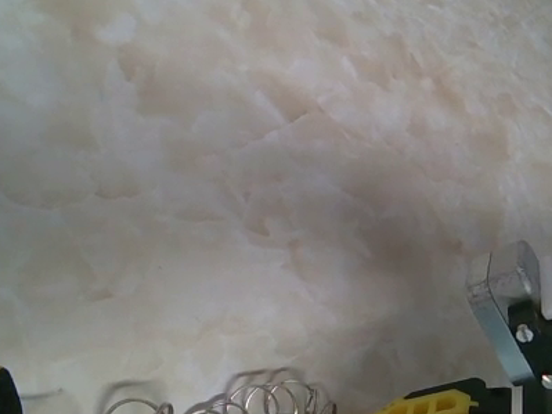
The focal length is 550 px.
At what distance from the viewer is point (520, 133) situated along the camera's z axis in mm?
464

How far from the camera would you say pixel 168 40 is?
28.8 cm

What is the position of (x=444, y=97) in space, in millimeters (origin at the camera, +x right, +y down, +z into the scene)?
(131, -85, 418)

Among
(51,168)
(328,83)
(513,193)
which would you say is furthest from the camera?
(513,193)

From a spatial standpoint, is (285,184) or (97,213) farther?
(285,184)

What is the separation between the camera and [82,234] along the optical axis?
0.226 m

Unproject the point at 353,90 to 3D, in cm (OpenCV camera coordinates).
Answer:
(5.1, -7.7, 35.9)

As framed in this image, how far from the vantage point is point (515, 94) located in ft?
1.593

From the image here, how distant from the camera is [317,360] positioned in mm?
266

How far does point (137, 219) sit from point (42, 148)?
0.050 metres

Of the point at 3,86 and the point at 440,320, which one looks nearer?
the point at 3,86

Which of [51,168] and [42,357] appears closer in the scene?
[42,357]

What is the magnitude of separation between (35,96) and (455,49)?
0.349 metres

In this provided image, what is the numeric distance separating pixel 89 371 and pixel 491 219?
29.8 cm

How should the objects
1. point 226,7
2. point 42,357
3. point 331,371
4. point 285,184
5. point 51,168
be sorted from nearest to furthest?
point 42,357 < point 51,168 < point 331,371 < point 285,184 < point 226,7

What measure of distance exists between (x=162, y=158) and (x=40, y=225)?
0.215ft

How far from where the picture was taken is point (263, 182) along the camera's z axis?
28.9 centimetres

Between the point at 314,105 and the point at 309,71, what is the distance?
25 millimetres

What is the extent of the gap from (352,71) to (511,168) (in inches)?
6.50

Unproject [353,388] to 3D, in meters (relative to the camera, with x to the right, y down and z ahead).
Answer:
(0.039, 0.090, 0.272)

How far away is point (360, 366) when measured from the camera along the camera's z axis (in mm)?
279

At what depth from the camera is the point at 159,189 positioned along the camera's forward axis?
25.3 centimetres

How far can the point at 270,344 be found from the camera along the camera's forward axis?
10.04 inches
